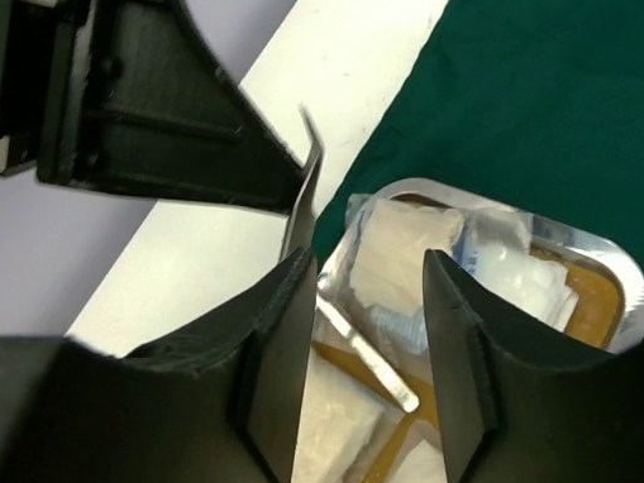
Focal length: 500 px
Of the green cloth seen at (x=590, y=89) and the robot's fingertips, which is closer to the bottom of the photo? The robot's fingertips.
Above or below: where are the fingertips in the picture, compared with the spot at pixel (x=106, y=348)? Above.
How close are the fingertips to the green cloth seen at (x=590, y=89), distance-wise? 23.9 cm.
